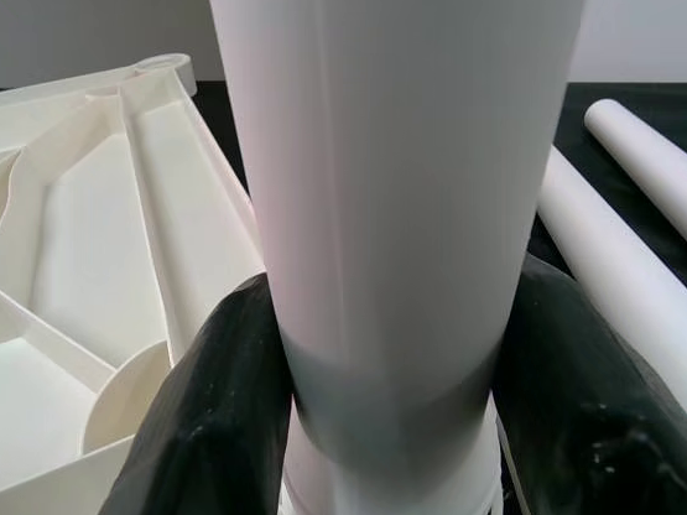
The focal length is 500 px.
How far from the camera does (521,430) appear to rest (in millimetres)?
67

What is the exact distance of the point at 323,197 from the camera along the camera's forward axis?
54 millimetres

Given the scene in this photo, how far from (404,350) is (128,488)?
0.037 metres

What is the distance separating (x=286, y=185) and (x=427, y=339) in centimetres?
2.5

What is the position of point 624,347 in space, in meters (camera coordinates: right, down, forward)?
(0.035, 0.011, 0.063)

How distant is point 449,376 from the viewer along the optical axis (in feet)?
0.221

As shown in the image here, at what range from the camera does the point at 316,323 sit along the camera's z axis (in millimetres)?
64

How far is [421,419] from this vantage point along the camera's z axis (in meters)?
0.071

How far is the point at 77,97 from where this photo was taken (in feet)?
1.432

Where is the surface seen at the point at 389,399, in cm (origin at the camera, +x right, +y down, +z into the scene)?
(0.6, 1.9, 6.8)

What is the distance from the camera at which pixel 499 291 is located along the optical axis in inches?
2.49

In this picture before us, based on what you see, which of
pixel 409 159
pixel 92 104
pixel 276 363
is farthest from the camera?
pixel 92 104

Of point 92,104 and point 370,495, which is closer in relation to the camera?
point 370,495

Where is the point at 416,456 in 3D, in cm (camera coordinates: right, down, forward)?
(1.1, 3.0, 7.7)

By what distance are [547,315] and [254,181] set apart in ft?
0.137

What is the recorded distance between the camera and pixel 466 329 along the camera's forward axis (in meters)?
0.063

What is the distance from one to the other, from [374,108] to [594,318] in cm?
4.1

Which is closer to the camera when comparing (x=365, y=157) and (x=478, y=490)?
(x=365, y=157)

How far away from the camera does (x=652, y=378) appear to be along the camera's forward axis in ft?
0.199

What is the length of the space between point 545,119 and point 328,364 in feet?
0.132

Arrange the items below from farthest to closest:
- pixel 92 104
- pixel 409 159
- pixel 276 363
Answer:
pixel 92 104 > pixel 276 363 > pixel 409 159

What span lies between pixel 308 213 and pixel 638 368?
0.044 metres

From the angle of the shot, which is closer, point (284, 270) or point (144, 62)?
point (284, 270)
